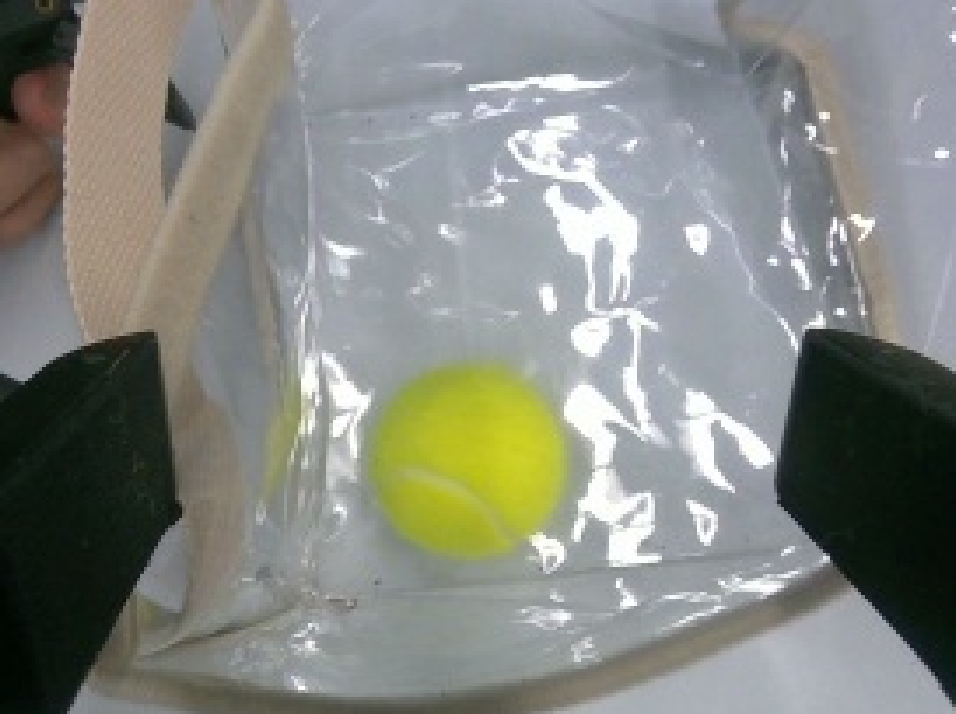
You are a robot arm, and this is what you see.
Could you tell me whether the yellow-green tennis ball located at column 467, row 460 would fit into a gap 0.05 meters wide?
nope
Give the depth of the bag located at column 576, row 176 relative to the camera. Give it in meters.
0.317
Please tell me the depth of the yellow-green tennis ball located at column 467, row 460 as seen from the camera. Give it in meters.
0.290
